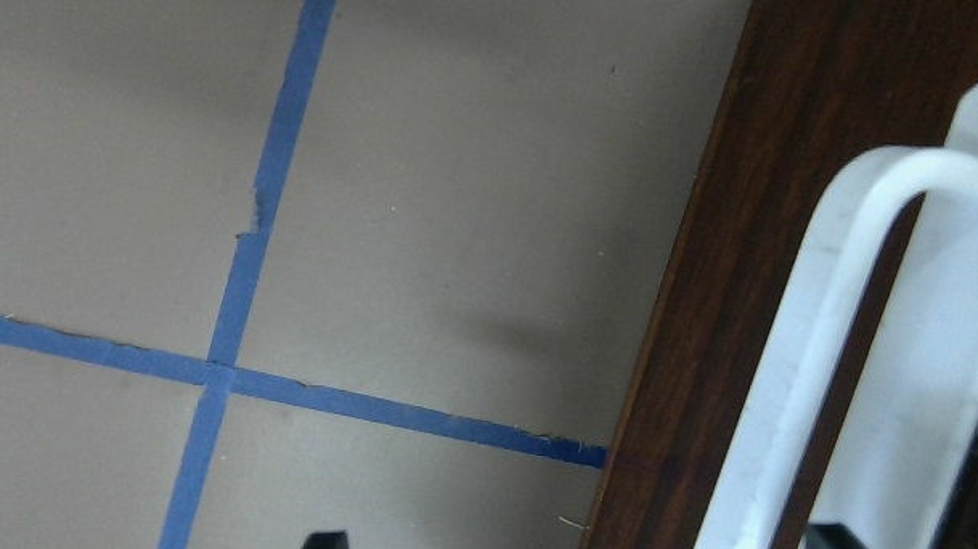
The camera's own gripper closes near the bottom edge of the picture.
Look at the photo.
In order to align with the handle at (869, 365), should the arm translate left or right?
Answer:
I'm going with right.
